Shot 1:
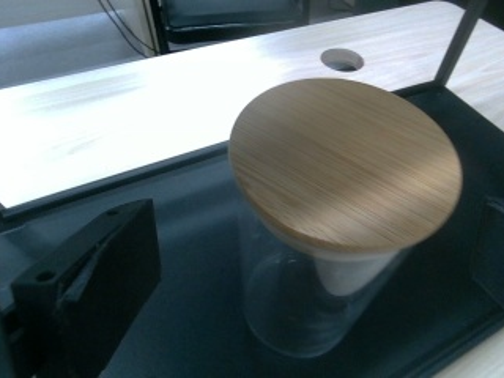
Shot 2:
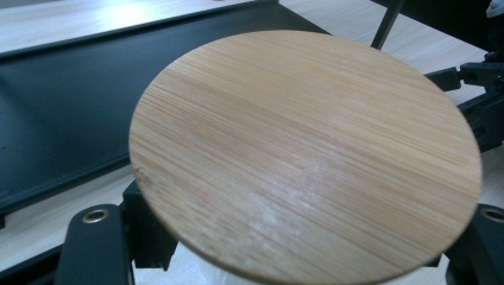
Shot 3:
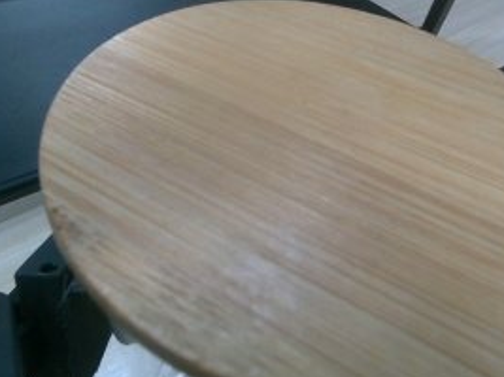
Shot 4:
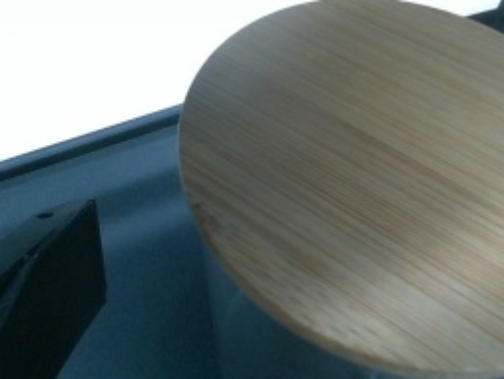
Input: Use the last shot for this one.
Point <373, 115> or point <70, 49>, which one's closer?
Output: Point <373, 115>
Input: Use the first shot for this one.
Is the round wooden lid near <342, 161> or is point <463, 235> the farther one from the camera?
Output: Point <463, 235>
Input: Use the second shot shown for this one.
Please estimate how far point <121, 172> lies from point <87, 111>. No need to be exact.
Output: 77 millimetres
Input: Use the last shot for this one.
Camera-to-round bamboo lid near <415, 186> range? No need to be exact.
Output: 59 millimetres
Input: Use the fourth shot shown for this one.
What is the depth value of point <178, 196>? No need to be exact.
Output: 208 millimetres
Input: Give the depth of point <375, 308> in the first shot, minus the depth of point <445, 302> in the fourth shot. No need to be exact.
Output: 146 millimetres
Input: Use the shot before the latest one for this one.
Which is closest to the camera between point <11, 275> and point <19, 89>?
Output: Point <11, 275>
